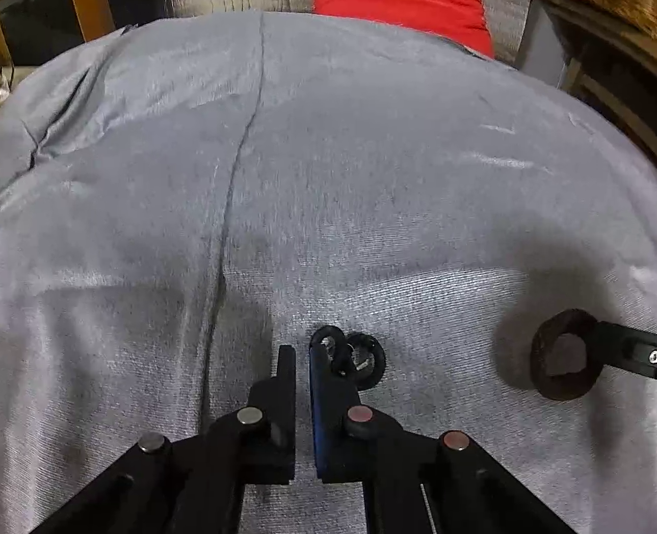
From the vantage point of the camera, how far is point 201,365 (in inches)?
5.08

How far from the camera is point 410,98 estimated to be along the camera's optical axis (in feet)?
0.97

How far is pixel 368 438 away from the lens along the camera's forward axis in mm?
71

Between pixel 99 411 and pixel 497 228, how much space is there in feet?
0.82

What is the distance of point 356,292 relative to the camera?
158mm

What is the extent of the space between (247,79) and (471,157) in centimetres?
25.9

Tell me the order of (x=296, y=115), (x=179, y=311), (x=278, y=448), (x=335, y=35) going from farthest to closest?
(x=335, y=35) > (x=296, y=115) > (x=179, y=311) > (x=278, y=448)

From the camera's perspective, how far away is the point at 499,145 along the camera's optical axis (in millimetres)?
244

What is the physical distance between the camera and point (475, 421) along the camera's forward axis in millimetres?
117

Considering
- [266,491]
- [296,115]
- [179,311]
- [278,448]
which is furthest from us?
[296,115]

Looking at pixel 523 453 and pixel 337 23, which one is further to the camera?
pixel 337 23

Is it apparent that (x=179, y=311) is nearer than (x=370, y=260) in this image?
Yes

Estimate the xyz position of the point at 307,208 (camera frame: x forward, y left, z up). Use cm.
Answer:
(19.0, 1.3, 3.6)

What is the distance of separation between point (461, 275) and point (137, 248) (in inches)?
7.49

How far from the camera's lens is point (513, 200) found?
0.20 meters

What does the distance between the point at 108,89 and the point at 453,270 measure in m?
0.44

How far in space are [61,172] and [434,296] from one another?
1.146ft

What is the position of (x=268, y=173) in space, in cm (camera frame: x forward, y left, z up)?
(21.0, 4.1, 6.6)

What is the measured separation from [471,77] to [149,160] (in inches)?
16.65

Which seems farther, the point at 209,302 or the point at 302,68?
the point at 302,68

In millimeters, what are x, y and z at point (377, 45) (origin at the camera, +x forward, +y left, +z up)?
(394, -86, 344)

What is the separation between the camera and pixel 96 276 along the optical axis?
152 mm

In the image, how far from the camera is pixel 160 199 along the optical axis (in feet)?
0.64
